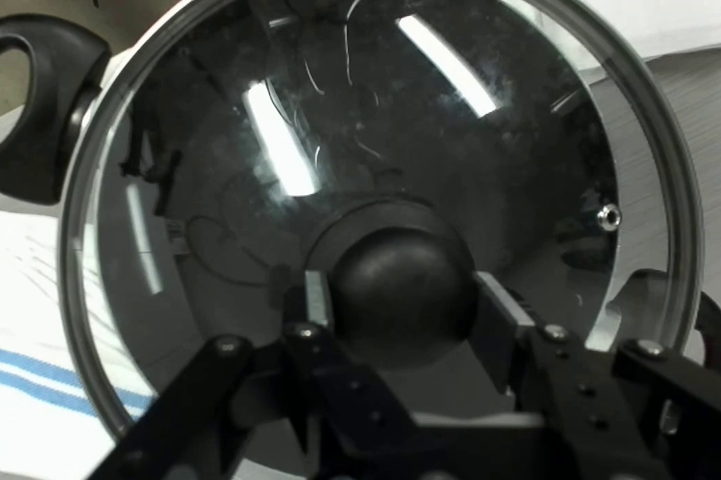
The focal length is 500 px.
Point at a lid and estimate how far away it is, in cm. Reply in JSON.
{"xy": [380, 143], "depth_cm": 18.4}
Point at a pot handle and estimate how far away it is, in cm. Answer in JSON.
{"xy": [19, 165], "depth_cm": 22.3}
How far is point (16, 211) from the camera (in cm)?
32.2
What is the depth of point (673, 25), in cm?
30.8
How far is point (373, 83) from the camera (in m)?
0.182
